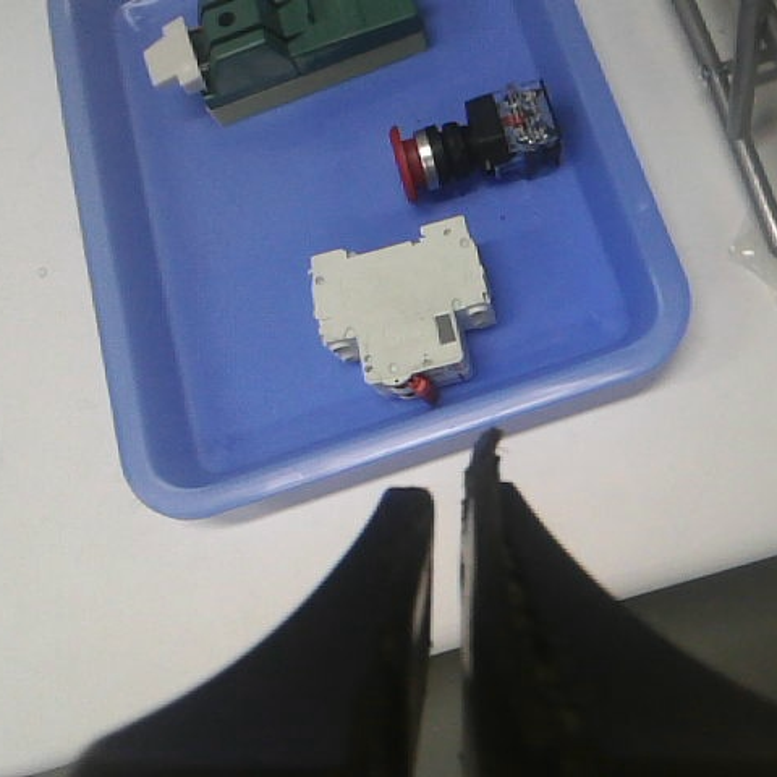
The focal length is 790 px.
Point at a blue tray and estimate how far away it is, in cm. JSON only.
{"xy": [208, 217], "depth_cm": 41.7}
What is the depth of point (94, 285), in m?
0.39
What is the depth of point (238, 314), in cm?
39.9
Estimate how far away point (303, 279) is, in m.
0.40
